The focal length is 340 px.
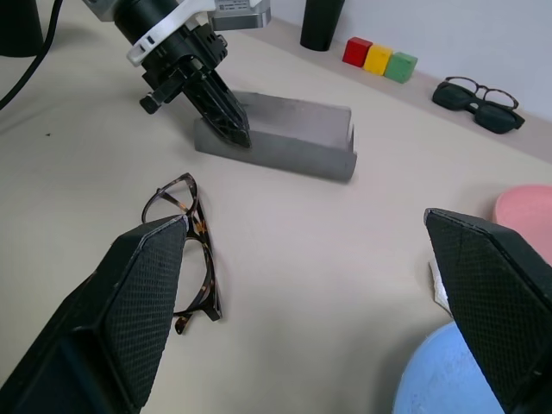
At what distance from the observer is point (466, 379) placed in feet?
0.62

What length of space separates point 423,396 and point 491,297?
12.9cm

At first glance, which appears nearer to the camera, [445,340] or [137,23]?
[445,340]

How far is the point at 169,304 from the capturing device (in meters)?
0.09

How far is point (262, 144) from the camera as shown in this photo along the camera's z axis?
1.055 feet

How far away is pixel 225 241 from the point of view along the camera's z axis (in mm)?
252

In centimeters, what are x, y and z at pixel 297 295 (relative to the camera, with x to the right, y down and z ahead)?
(1.6, 5.9, 22.7)

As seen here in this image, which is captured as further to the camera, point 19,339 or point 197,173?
point 197,173

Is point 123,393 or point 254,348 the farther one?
point 254,348

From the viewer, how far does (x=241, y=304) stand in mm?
215

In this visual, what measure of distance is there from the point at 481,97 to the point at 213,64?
1.866 ft

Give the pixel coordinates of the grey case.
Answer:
(285, 135)

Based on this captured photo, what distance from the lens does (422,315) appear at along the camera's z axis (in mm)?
233

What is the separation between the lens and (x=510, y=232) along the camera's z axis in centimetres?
7.5

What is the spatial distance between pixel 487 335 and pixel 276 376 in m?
0.14

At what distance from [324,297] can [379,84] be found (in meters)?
0.47

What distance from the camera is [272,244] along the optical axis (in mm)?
258

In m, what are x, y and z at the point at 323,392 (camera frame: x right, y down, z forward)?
(0.028, 0.100, 0.183)
